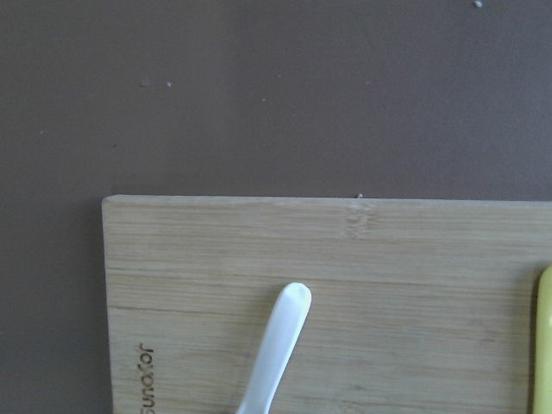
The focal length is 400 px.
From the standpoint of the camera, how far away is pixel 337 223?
20.4 centimetres

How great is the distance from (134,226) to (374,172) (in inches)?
5.31

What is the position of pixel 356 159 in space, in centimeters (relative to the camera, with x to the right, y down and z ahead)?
(4.3, -2.5, 21.5)

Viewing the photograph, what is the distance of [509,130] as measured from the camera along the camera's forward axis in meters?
0.202

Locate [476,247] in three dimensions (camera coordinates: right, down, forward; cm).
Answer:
(9.8, 2.0, 19.5)

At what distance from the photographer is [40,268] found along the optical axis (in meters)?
0.254

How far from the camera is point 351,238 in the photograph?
0.669ft

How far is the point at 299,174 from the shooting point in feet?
0.725

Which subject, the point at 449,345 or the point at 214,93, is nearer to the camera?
the point at 449,345

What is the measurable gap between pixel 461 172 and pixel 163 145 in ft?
0.541

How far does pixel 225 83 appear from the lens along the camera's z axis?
8.73 inches

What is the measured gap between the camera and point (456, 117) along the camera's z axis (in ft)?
0.673

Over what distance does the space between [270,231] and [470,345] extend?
0.116 metres

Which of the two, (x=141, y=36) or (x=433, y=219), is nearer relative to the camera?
(x=433, y=219)

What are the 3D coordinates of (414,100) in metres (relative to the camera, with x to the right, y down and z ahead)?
(0.071, -0.055, 0.207)

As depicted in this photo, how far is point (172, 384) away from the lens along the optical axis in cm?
22.8

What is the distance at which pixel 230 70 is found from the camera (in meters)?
0.220

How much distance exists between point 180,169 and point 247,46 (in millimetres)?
78

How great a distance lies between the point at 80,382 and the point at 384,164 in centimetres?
23.6

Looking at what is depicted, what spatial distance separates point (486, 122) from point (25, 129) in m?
0.264
